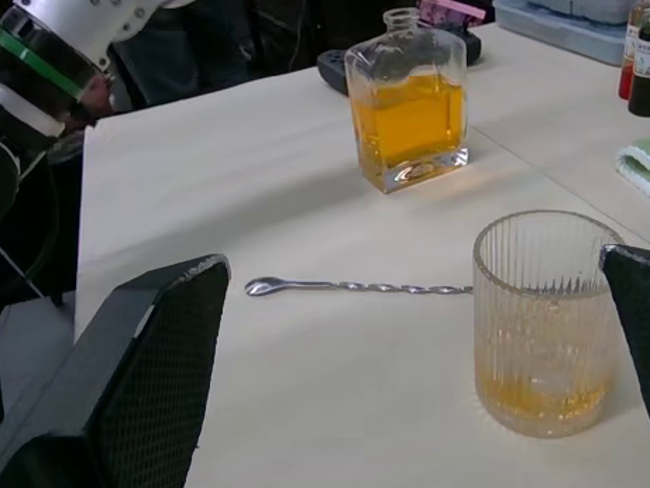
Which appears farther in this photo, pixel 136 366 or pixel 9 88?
pixel 9 88

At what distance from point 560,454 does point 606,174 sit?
0.276 metres

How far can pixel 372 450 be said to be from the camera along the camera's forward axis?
282mm

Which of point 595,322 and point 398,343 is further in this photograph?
point 398,343

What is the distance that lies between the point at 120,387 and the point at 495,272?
235 millimetres

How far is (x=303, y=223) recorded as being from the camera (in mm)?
457

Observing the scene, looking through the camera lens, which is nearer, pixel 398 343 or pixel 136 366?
pixel 136 366

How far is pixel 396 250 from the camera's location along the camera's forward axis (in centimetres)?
41.1

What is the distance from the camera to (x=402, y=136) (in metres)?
0.453

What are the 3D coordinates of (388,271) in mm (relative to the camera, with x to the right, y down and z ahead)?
(46, 19, 392)

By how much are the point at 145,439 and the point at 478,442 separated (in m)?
0.242

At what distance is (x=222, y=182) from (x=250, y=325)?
203 millimetres

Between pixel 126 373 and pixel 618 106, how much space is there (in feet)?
1.956

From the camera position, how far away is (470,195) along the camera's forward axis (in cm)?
45.5

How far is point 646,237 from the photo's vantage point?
14.89 inches

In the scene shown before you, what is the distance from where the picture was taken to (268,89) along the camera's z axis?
27.89 inches

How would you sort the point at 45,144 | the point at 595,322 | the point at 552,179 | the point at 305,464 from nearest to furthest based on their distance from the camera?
1. the point at 595,322
2. the point at 305,464
3. the point at 45,144
4. the point at 552,179

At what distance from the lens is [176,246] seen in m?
0.454

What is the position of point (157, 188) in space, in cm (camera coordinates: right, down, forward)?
(-15.7, -5.3, 53.7)

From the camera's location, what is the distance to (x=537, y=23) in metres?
0.712

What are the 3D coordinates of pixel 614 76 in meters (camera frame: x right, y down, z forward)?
(0.327, -0.189, 0.599)

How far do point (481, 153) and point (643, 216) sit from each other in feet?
0.519

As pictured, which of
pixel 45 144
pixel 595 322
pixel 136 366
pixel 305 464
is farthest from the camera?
pixel 45 144
